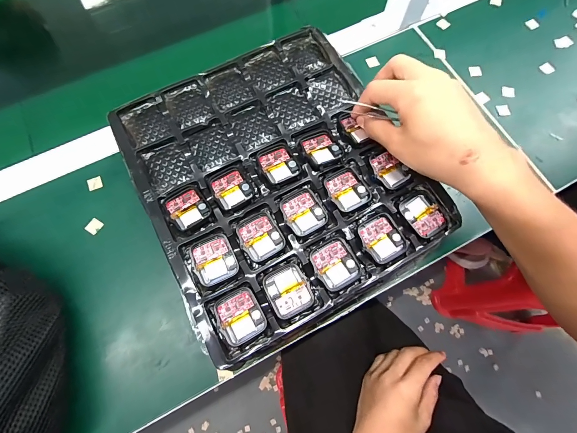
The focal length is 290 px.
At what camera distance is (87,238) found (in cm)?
32.5

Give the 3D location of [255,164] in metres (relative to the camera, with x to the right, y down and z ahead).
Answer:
(-0.035, -0.054, 0.297)

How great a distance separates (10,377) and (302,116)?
354mm

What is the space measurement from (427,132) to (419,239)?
0.323ft

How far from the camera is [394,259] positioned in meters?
0.269

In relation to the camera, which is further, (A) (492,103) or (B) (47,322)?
(A) (492,103)

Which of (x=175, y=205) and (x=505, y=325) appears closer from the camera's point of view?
(x=175, y=205)

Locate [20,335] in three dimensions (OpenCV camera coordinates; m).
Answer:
(-0.234, 0.104, 0.250)

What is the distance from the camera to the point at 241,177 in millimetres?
292

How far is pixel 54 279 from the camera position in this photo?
0.948 feet

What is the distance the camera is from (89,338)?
11.45 inches

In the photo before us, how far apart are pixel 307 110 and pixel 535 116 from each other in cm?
31.6

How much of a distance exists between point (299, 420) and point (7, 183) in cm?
123.6

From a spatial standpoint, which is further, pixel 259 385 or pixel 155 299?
pixel 259 385

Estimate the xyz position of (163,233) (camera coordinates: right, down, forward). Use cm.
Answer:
(-11.6, 1.5, 26.7)

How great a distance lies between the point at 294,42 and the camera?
34.5cm

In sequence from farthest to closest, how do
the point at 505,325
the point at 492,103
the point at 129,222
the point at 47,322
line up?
1. the point at 505,325
2. the point at 492,103
3. the point at 129,222
4. the point at 47,322

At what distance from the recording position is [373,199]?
0.285 metres

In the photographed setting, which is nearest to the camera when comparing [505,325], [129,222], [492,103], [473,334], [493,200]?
[493,200]

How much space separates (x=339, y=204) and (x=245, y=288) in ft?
0.390

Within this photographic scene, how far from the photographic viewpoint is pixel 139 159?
293 millimetres

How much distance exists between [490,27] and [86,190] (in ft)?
1.990

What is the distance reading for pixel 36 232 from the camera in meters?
0.315
